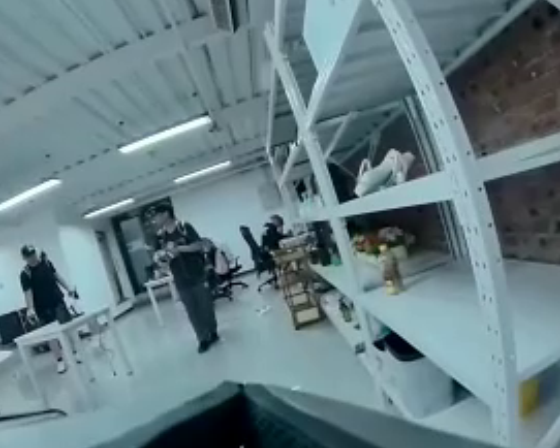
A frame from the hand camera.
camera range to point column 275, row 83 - 5.8 feet
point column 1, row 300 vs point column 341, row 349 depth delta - 5.1 feet
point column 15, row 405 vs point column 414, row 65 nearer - point column 414, row 65
